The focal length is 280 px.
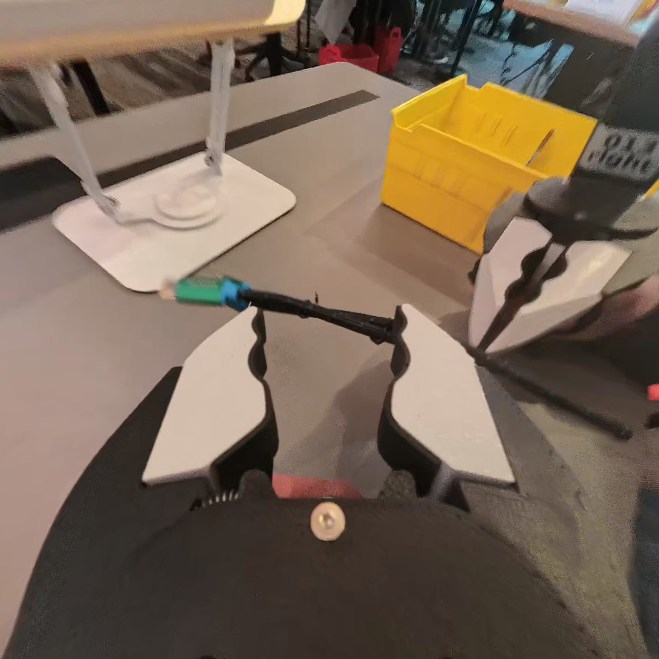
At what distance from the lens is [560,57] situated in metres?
2.969

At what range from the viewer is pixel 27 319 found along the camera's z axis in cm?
23.3

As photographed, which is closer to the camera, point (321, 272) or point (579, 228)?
point (579, 228)

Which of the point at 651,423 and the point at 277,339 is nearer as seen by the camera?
the point at 277,339

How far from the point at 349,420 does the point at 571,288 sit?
0.161 metres

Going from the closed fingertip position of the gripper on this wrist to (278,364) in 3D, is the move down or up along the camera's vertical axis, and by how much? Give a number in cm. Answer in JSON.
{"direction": "down", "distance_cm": 4.0}

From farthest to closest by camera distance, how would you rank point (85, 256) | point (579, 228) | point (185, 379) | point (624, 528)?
point (85, 256)
point (624, 528)
point (579, 228)
point (185, 379)

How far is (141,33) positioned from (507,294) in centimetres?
27.7

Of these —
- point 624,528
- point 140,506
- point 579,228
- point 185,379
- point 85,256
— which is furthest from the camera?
point 85,256

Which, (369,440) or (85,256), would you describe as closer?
(369,440)

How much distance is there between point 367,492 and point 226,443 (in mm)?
160

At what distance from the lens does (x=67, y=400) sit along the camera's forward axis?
0.664ft

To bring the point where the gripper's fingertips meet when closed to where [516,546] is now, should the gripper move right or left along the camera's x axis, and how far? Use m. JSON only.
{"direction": "right", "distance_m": 0.033}

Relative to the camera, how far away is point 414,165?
0.309 m

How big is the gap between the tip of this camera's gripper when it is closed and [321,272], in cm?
16.4

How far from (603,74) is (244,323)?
6.644 ft

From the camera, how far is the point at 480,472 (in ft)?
0.197

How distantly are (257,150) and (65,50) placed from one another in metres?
0.287

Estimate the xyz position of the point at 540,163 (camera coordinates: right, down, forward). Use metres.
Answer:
(0.299, -0.236, 0.393)

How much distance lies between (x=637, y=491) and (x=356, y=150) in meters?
0.518

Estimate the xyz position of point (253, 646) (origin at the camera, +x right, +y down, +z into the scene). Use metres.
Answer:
(-0.010, 0.042, 0.037)

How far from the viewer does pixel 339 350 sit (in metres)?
0.249

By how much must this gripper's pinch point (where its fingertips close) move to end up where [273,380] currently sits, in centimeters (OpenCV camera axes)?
(-4.6, 5.2, 8.5)

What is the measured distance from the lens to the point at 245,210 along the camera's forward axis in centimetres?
33.4

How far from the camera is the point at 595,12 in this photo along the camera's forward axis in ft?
3.775

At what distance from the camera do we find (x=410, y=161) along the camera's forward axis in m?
0.309

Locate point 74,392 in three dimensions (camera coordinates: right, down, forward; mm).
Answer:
(-190, 47, 206)
